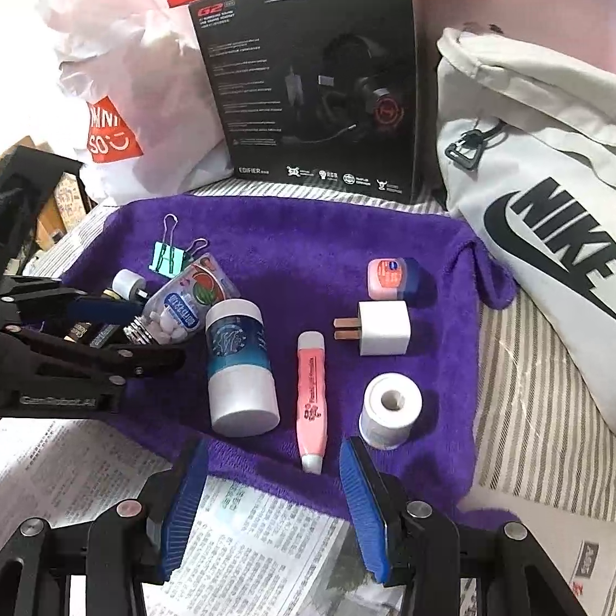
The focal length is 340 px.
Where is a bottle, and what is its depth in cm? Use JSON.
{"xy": [174, 313], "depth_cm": 21.2}
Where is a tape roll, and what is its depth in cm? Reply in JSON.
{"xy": [393, 397], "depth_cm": 15.8}
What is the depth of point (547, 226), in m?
0.15
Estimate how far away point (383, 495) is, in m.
0.08
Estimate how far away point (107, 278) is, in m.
0.29
